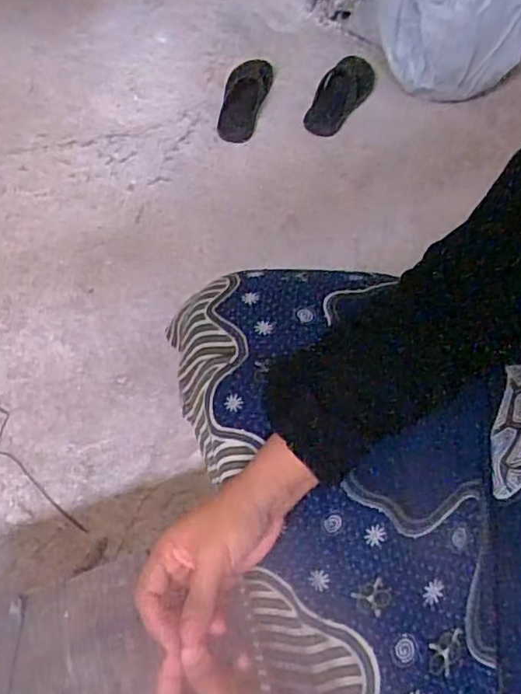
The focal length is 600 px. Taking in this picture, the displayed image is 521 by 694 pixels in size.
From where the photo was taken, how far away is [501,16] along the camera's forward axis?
137.9 cm

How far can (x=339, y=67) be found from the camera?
1.429 meters

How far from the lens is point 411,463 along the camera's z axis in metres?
0.481

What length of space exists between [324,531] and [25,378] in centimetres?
99.8

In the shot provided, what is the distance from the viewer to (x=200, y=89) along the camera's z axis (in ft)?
5.031

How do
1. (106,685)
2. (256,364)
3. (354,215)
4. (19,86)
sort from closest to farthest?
(256,364), (106,685), (354,215), (19,86)

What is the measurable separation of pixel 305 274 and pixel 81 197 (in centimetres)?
107.7

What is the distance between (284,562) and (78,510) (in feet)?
2.728

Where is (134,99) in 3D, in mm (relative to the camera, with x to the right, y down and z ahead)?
(-346, -683, 1603)

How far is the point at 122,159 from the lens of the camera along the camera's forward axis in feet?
4.904

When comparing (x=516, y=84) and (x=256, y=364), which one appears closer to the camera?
(x=256, y=364)

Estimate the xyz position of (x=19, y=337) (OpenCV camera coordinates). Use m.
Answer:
(-0.541, -0.021, 1.328)

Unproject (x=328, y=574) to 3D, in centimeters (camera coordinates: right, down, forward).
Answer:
(4.9, 16.4, 44.9)

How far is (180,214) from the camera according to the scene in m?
1.408

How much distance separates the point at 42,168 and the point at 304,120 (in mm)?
691

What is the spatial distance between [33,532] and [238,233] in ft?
2.482

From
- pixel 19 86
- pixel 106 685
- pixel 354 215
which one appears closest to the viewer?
pixel 106 685

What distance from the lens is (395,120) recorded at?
1.389 m

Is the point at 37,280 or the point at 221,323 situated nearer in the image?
the point at 221,323

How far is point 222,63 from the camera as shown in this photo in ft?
5.038

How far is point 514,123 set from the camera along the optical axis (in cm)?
138.9

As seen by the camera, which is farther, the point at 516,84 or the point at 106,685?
the point at 516,84

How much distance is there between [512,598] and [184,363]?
31.2cm
